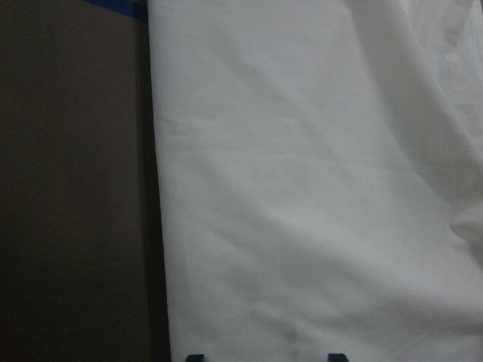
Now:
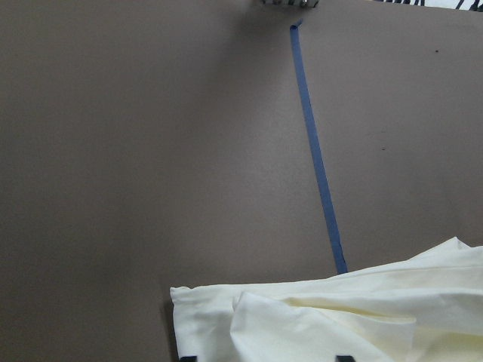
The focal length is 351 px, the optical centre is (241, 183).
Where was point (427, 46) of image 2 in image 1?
out of view
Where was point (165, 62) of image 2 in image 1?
out of view
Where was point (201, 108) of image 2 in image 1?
out of view
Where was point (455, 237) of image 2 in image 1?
out of view
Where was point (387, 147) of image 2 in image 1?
out of view
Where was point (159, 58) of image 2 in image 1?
out of view
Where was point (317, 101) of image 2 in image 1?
out of view
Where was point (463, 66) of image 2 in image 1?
out of view
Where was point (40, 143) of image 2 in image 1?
out of view
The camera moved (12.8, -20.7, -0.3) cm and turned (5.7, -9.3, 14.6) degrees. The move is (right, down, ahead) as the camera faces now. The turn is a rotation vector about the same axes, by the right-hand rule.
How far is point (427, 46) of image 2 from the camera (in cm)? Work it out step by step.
Match in image 1: out of view, so can't triangulate
Depth ≈ 43.4 cm
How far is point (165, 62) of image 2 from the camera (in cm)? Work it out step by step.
Match in image 1: out of view, so can't triangulate
Depth ≈ 35.1 cm
